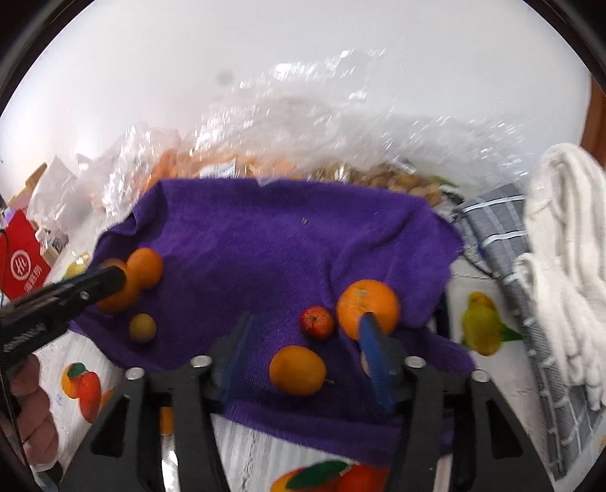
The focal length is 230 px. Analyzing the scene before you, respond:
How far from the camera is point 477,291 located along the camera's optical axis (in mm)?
176

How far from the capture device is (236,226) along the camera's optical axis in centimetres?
23.4

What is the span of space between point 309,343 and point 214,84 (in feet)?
1.194

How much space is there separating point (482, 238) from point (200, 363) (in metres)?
0.242

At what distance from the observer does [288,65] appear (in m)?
0.206

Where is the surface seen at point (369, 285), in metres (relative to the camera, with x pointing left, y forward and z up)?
(-0.039, 0.145, -0.018)

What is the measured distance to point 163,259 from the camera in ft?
0.682

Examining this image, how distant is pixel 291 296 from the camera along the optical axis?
179 millimetres

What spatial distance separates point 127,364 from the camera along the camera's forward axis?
0.110 meters

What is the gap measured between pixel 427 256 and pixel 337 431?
0.469 ft

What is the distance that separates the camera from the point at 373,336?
92 millimetres

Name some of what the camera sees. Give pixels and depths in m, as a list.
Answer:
- smaller orange fruit (297, 370): 0.118 m
- small red fruit (317, 322): 0.147 m

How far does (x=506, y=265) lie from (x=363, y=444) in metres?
0.189

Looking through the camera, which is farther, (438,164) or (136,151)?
(136,151)

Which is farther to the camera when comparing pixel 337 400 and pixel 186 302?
pixel 186 302

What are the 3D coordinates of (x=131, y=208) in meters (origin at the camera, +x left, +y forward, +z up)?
(0.219, 0.225, 0.061)

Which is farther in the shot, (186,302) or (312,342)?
(186,302)

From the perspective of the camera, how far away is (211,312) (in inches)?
6.71
